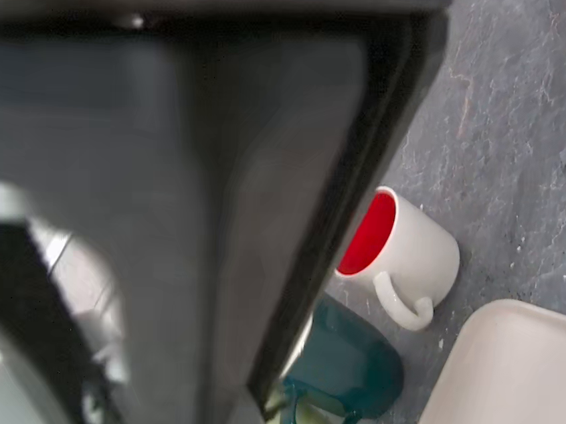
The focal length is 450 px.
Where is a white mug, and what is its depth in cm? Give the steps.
Position in the image: (401, 261)
Edges: (375, 294), (430, 219)
Span in pixels = √((430 - 375)² + (294 - 219)²) = 93 px
Real span ≈ 7.7 cm
Distance from the camera = focal length × real span / span in pixels = 450 × 7.7 / 93 = 37.3 cm
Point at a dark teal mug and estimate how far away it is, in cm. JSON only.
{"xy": [347, 367], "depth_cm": 35.0}
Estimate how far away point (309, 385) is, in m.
0.34
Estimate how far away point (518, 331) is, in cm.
31.4
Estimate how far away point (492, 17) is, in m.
0.53
